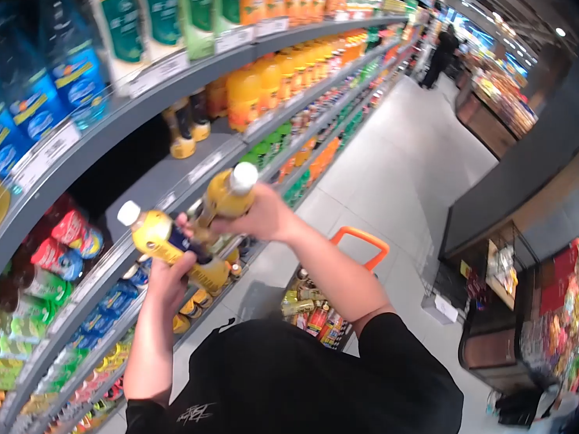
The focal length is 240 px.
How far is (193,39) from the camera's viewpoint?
266 mm

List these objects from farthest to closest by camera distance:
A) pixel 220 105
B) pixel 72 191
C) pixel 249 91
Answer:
pixel 220 105, pixel 249 91, pixel 72 191

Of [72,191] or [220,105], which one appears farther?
[220,105]

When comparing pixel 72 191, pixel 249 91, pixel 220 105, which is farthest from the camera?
pixel 220 105

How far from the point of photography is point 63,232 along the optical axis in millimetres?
244

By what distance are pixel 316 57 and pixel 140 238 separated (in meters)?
0.749

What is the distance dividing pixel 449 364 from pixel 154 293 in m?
2.610

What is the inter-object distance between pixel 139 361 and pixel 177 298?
0.492 feet

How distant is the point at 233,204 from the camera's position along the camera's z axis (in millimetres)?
302

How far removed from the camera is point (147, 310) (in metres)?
0.322

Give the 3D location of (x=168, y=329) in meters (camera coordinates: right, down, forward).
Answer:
(-0.208, 0.201, 0.348)

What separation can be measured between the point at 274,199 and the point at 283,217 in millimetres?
33

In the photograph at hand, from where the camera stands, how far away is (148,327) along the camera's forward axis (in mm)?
317

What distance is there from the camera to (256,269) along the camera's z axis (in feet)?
5.314

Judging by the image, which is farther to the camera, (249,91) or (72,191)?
(249,91)

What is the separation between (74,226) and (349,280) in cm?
47.1

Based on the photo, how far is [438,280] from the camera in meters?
1.860

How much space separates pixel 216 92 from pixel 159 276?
494 millimetres

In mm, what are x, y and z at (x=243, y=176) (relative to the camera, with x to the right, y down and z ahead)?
(-53, -47, 272)

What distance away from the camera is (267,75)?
0.524 m

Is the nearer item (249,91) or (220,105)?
(249,91)

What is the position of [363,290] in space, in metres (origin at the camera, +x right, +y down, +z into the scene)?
(0.135, 0.132, 0.404)

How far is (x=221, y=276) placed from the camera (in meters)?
0.397
